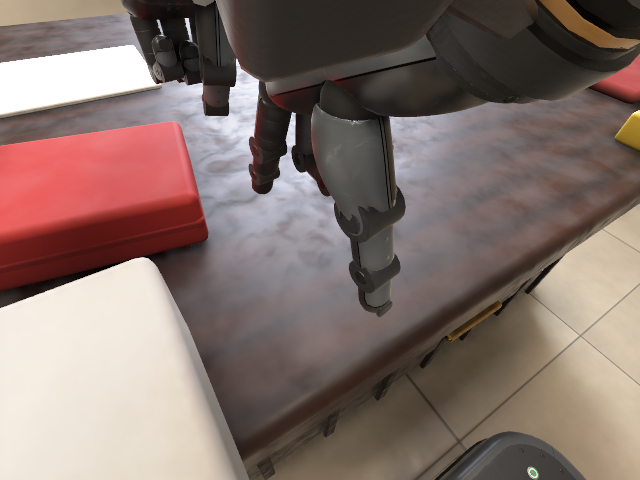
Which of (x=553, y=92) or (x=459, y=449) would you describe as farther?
(x=459, y=449)

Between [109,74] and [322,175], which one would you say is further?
[109,74]

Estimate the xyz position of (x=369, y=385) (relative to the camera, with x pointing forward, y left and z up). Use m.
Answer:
(0.279, -0.041, -0.121)

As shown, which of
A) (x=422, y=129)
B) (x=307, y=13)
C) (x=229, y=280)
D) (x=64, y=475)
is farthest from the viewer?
(x=422, y=129)

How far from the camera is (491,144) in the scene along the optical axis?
47.3 cm

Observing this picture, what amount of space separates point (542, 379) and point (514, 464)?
18.77 inches

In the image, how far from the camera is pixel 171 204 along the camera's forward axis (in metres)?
0.281

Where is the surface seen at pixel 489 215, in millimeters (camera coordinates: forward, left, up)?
(373, -187, 27)

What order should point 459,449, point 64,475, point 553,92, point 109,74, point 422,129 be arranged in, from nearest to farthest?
point 553,92
point 64,475
point 422,129
point 109,74
point 459,449

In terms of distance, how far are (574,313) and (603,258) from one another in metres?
0.370

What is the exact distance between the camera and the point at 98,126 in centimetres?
46.2

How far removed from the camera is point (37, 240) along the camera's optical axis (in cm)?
25.8

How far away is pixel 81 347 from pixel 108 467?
0.047 metres

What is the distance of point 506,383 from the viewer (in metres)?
1.027

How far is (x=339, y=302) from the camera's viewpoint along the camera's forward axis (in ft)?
0.948

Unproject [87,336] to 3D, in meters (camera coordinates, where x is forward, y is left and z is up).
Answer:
(0.134, 0.092, -0.038)

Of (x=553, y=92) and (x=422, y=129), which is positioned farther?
(x=422, y=129)

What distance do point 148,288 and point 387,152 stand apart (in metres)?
0.118

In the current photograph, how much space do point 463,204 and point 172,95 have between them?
1.520 ft

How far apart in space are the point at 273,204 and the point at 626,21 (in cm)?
32.1

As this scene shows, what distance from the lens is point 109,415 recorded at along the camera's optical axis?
0.115 metres

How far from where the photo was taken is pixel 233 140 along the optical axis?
0.453 metres

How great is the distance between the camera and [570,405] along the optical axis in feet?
3.254
